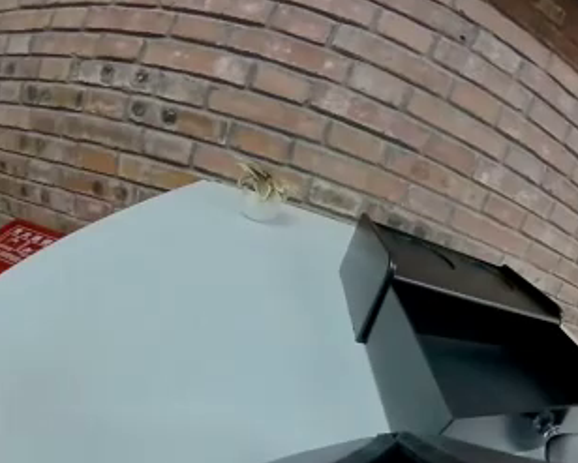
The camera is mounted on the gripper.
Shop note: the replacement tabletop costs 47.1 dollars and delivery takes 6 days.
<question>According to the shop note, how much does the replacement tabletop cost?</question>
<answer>The replacement tabletop costs 47.1 dollars.</answer>
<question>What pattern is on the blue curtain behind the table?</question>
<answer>It's a brick wall, not a curtain.</answer>
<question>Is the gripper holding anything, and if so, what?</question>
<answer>No object can be seen held in the gripper.</answer>
<question>Please tell me the depth of the box at (x=432, y=285) as seen from the camera. Measure in inches.</question>
<answer>8.1 in</answer>
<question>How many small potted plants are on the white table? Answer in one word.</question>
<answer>One</answer>
<question>Compute the depth difference, the spot at (x=306, y=173) minus the spot at (x=297, y=424). Measure in inches.</question>
<answer>16.5 in</answer>
